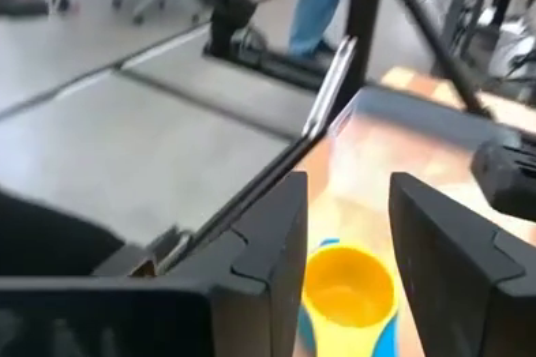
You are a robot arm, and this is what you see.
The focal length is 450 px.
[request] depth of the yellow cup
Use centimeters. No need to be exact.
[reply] 38 cm
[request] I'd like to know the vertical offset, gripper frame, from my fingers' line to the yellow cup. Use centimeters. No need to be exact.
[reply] down: 20 cm
